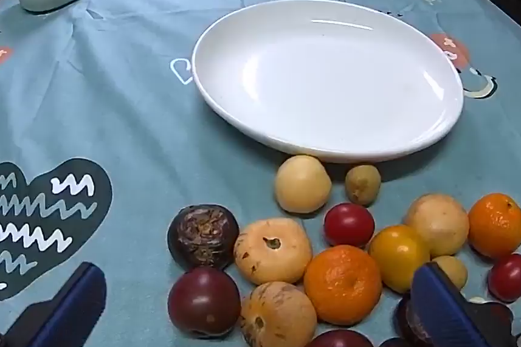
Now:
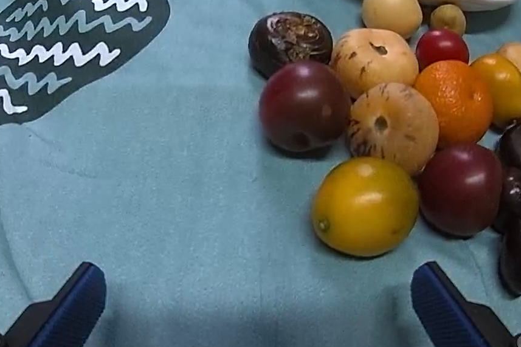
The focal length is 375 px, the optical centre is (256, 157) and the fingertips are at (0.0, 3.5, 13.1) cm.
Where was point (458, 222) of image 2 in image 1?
out of view
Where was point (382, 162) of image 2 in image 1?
out of view
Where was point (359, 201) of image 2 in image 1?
out of view
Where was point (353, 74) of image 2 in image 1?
[246, 271]
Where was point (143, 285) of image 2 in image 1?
out of view
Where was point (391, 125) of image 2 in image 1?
[266, 325]
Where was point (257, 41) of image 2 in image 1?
[172, 239]
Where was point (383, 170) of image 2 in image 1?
out of view
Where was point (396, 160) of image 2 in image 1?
out of view
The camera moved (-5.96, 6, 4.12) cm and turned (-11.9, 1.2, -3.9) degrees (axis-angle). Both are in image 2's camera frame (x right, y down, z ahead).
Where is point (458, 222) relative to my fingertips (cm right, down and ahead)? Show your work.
Match in image 1: out of view, so can't triangulate
Depth ≈ 13.7 cm
Right of the camera ≈ 8.3 cm
Down from the camera ≈ 2.7 cm
Offset = (right, down, depth) - fingertips = (8.3, 2.7, 13.7) - (0.0, 3.5, 13.1) = (8.3, -0.8, 0.6) cm
If I closed now, would that point be between the fingertips? no
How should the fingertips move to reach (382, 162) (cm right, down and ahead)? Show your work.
Match in image 1: out of view, so can't triangulate
Depth ≈ 13.7 cm
Right of the camera ≈ 4.8 cm
Down from the camera ≈ 0.2 cm
Offset = (right, down, depth) - fingertips = (4.8, 0.2, 13.7) - (0.0, 3.5, 13.1) = (4.8, -3.3, 0.6) cm
If I closed now, would that point be between the fingertips? no
